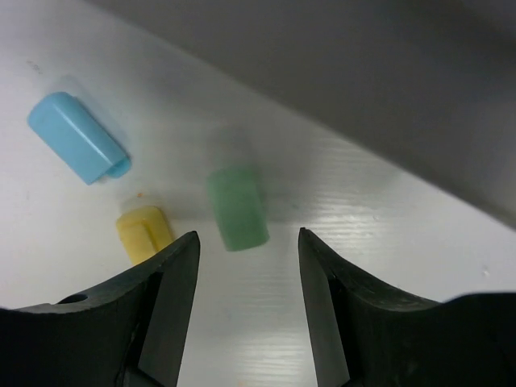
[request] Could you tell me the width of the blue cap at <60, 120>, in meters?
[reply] 0.023 meters
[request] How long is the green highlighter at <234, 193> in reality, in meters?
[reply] 0.041 meters
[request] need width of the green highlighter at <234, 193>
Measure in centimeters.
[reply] 2.4 centimeters
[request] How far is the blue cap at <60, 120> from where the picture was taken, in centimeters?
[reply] 13.9 centimeters
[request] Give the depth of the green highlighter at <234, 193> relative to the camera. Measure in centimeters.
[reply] 15.6 centimeters
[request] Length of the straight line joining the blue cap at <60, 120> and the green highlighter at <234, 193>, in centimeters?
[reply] 8.4 centimeters
